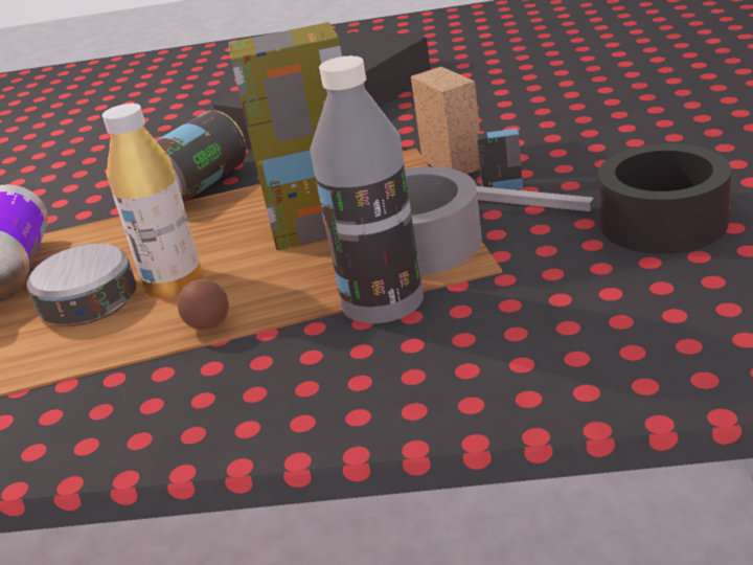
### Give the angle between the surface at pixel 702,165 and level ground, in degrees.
90 degrees

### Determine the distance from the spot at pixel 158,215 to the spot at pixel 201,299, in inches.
4 inches

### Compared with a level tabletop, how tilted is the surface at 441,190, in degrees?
90 degrees

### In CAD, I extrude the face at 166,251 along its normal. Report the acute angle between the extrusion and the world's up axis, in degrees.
90 degrees

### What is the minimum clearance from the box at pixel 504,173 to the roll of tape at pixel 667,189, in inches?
4 inches

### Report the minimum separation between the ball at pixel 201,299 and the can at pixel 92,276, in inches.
3 inches

